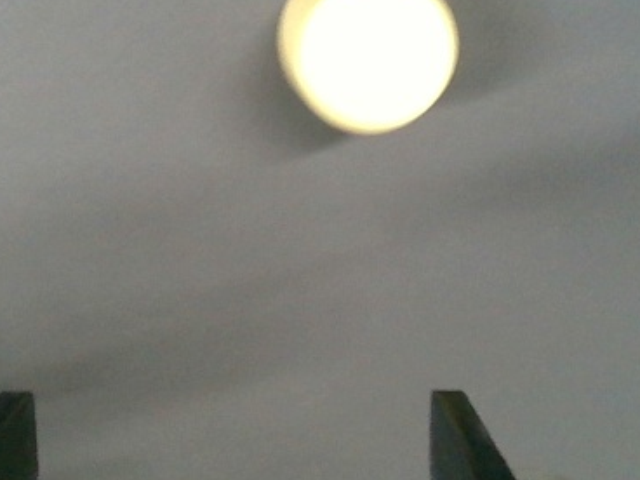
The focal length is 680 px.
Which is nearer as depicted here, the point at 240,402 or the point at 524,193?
the point at 524,193

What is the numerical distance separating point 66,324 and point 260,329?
10.7 cm

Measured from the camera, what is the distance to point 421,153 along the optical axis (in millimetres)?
342

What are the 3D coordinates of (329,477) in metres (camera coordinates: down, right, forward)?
(0.140, 0.005, 0.413)

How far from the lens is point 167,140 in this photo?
0.332 metres

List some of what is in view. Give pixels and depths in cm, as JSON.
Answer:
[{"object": "yellow cup", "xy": [367, 44], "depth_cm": 23.8}]

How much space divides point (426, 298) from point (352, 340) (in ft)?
0.154

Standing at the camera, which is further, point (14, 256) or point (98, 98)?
point (14, 256)

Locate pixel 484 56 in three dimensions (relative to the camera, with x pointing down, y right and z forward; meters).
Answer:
(-0.089, 0.079, 0.326)

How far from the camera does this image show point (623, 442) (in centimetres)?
41.4

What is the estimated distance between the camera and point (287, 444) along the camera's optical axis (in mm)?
403

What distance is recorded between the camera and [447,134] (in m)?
0.339

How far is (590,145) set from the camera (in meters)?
0.346

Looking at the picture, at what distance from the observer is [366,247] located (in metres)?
0.360

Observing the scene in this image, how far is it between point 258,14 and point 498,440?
0.905ft

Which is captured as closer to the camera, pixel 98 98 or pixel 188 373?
pixel 98 98

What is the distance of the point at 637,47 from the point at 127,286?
284mm

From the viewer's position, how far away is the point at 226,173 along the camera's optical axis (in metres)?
0.340
